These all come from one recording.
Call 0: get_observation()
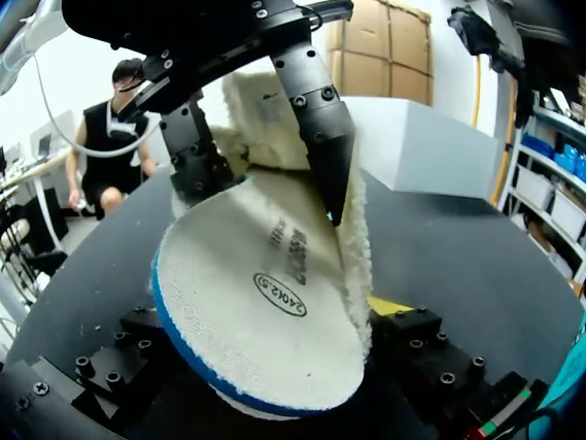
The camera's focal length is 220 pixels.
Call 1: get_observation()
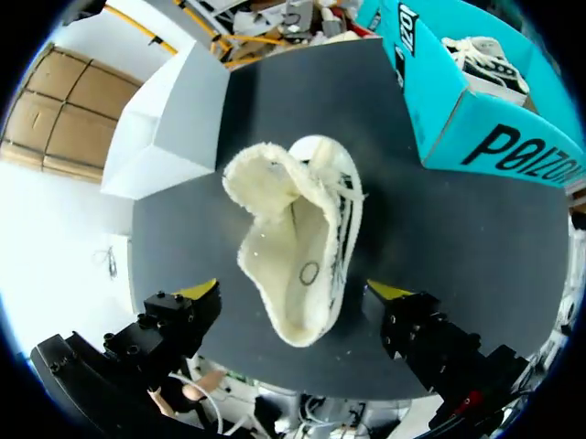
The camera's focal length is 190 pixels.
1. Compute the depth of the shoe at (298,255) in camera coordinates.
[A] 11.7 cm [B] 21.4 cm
B
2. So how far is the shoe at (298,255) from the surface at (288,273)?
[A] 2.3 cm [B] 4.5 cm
A
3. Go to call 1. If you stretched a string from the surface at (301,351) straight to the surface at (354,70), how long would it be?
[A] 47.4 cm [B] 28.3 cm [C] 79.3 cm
A
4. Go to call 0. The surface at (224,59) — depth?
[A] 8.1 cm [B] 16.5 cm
A
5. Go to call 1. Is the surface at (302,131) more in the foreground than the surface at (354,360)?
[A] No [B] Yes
A
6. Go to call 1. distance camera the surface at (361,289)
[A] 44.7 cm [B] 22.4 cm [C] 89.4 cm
B
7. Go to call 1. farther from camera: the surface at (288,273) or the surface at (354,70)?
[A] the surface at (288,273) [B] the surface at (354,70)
B
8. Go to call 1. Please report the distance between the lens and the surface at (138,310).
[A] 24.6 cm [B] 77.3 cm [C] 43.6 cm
C
